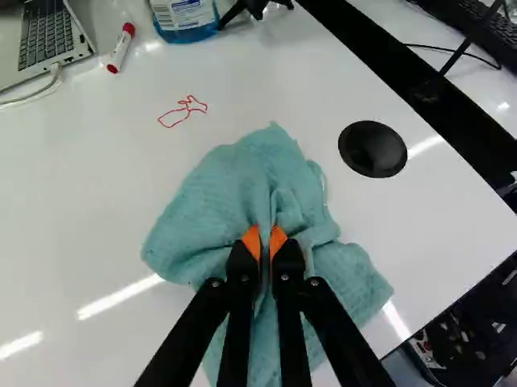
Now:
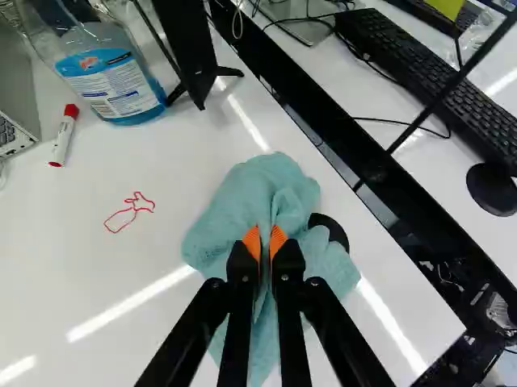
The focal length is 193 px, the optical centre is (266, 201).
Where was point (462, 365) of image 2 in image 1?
[489, 352]
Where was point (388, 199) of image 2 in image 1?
[441, 123]
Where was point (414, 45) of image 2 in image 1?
out of view
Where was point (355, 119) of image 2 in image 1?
[407, 46]
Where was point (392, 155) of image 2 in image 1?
[445, 76]
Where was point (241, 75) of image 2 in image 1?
[291, 6]
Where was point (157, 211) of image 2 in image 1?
[209, 113]
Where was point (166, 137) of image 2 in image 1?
[217, 53]
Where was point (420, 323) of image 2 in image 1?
[484, 224]
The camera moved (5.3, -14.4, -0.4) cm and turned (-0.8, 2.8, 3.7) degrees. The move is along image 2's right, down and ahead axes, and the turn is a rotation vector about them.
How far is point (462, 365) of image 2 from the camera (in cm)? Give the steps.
Same point in image 1: (489, 352)
Lens distortion: too large to triangulate
Depth ≈ 69.2 cm
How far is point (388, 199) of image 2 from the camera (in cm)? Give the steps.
Same point in image 1: (441, 123)
Lens distortion: small
Corrected for the turn = (441, 123) rotated by (0.8, -2.8, -3.7) degrees = (420, 113)
Parallax in y = 113 − 199 = -86 px
Pixels from centre = 113 − 201 = -88 px
Depth = (focal length × move down − pixels from centre × move ahead) / parallax = (193 × (-14.4) − (-88) × (-0.4)) / (-86) = (-2779.2 − 35.2) / (-86) = -2814.4 / (-86) = 32.7 cm
